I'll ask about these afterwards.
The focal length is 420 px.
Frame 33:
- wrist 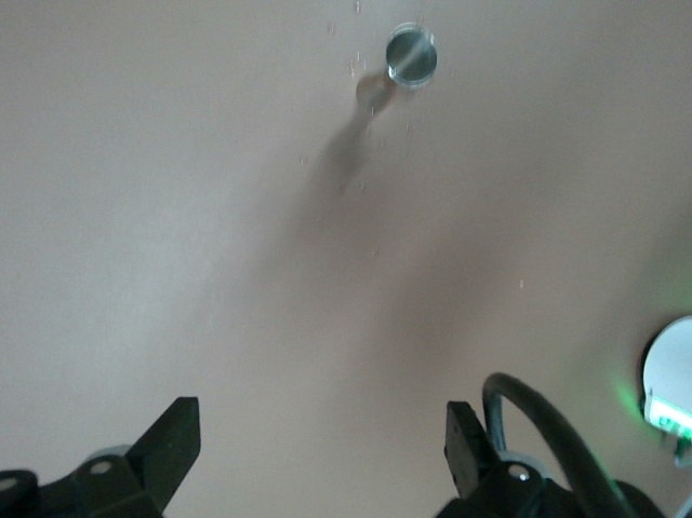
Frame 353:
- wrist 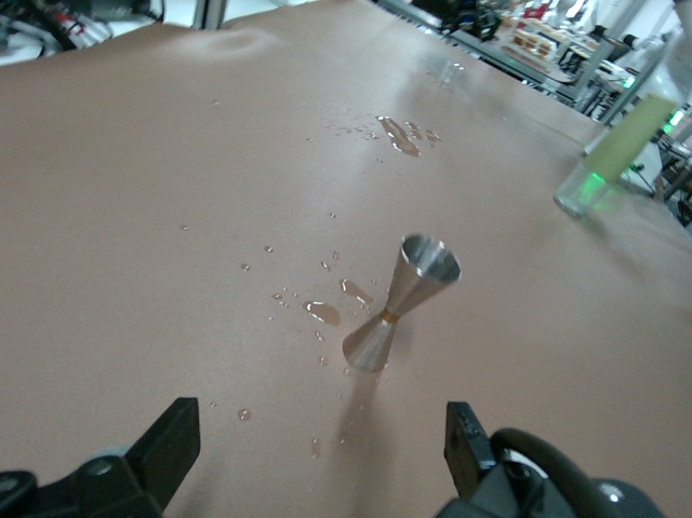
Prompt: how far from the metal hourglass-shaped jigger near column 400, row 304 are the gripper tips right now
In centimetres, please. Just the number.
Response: 16.4

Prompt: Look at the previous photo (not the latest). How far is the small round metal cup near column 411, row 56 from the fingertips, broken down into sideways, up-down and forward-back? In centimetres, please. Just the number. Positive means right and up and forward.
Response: 6.4, 22.5, 22.0

